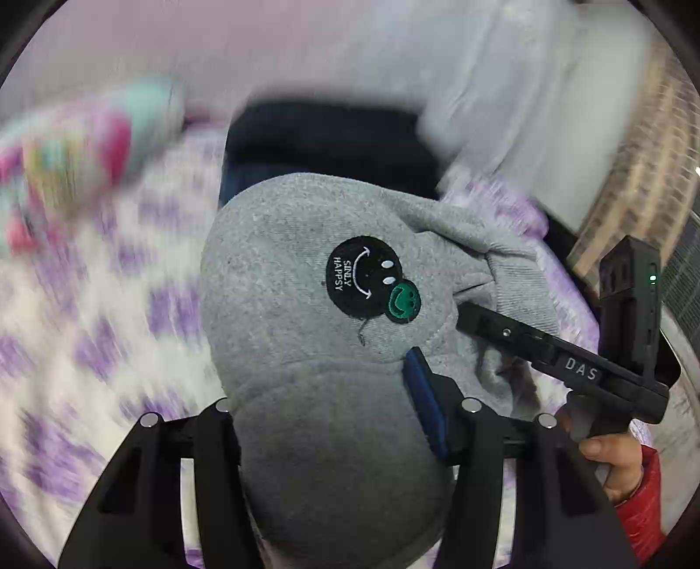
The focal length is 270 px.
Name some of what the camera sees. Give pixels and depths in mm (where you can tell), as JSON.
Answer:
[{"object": "folded gray sweatpants", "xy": [306, 306], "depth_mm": 96}, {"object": "white bed", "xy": [88, 350]}]

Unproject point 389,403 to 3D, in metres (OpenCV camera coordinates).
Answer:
(0.014, 0.039, 0.084)

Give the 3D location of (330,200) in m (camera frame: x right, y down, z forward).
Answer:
(-0.007, -0.037, 0.111)

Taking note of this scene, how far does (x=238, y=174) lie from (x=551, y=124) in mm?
977

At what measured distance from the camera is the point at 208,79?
36.6cm

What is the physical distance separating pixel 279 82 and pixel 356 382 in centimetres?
56.6

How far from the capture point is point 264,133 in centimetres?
17.7

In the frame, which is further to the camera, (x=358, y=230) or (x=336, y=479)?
(x=358, y=230)

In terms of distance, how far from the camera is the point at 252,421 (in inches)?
2.76

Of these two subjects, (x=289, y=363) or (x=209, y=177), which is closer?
(x=289, y=363)

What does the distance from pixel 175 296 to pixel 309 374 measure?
0.519 feet

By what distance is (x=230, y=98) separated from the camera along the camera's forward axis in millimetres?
415

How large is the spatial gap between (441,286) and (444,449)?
0.273ft

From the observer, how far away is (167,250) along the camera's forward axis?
0.685 ft

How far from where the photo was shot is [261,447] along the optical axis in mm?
65

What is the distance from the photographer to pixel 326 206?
0.357ft

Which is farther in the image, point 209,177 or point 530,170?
point 530,170

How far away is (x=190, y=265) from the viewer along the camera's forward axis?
20.8cm
